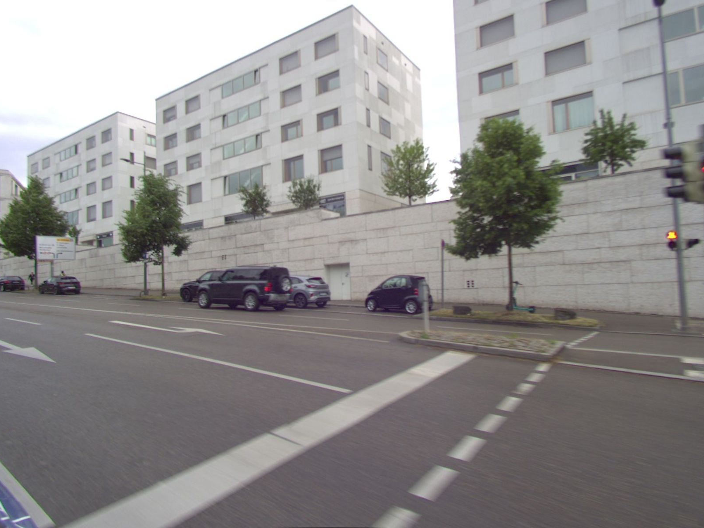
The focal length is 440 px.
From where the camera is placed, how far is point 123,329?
11.4m

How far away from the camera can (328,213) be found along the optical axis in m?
29.3

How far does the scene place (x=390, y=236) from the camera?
2585 cm

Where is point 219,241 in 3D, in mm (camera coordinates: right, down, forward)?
(-10461, -1743, 34082)

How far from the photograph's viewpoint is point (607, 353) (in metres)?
7.96

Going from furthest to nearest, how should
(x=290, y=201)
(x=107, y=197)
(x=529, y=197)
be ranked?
(x=107, y=197) → (x=290, y=201) → (x=529, y=197)

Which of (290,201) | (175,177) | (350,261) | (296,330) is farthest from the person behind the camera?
(175,177)

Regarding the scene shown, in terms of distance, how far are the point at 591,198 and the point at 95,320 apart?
20.8 meters

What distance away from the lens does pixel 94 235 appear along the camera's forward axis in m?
54.1

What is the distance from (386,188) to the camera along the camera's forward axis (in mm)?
30502

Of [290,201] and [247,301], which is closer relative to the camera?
[247,301]

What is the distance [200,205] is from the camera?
142 ft

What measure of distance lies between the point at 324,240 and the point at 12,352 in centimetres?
2099

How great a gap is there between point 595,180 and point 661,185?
2.46 metres

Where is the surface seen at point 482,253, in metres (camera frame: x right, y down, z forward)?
(4.96, -0.39, 17.02)

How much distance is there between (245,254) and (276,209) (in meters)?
6.05

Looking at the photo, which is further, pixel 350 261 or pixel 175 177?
pixel 175 177

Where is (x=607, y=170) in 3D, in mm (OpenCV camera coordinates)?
(11718, -4201, 20670)

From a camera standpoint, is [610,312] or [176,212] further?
[176,212]

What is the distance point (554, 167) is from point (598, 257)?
6.49m

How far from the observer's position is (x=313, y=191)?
101ft

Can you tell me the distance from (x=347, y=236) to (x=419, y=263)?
521 centimetres

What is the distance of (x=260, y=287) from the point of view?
17.8 m
